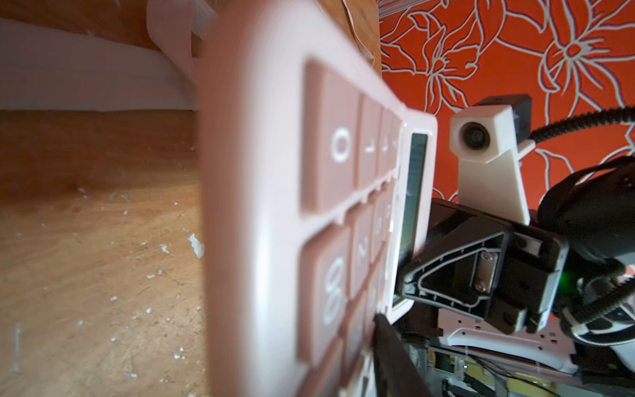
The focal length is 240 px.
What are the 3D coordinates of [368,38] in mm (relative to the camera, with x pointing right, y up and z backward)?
(130, 376, -584)

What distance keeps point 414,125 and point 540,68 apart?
0.755 meters

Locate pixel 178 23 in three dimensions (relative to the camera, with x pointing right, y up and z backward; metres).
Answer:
(-0.106, 0.126, -0.185)

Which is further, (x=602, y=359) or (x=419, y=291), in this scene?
(x=602, y=359)

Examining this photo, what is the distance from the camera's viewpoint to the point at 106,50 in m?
0.149

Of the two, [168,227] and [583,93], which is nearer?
[168,227]

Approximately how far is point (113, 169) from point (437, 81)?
0.798 meters

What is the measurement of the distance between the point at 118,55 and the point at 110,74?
0.013 m

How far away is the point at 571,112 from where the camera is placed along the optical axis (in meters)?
0.561

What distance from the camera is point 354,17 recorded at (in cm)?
50.8

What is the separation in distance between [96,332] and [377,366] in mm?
160

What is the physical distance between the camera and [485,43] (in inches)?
24.71

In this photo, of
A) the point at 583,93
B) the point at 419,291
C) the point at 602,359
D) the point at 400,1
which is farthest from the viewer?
the point at 400,1

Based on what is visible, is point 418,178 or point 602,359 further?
point 602,359

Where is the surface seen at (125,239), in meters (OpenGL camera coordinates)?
(-0.119, -0.023, -0.158)

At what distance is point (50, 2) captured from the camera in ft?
0.422

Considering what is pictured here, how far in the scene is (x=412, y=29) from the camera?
0.711m

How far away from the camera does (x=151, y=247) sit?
17.0 cm

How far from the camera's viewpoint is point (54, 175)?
131mm

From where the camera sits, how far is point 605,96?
52.8cm

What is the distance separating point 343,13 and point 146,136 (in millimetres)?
448

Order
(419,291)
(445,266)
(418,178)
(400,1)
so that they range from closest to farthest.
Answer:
1. (418,178)
2. (419,291)
3. (445,266)
4. (400,1)

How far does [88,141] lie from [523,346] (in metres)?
0.584
